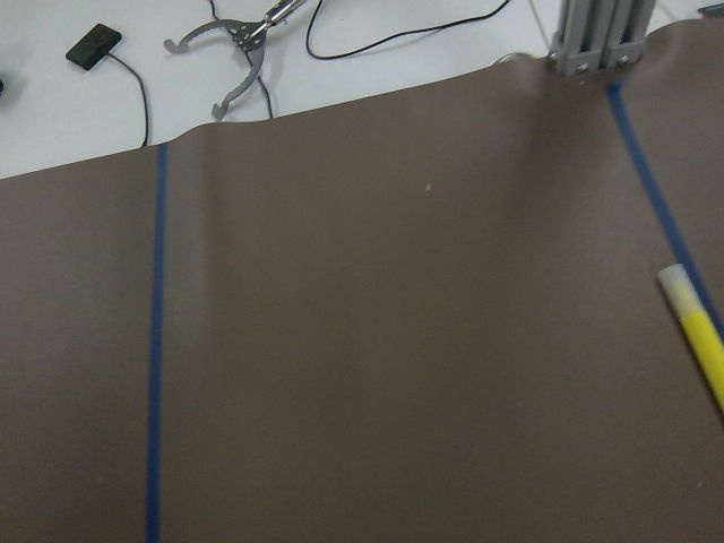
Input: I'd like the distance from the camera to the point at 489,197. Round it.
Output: 41 cm
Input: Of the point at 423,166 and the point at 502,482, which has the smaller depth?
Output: The point at 502,482
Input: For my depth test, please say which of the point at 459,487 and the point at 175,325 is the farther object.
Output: The point at 175,325
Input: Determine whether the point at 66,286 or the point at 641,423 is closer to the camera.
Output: The point at 641,423
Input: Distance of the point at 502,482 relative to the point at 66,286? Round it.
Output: 39 cm
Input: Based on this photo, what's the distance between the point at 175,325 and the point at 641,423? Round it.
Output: 35 cm
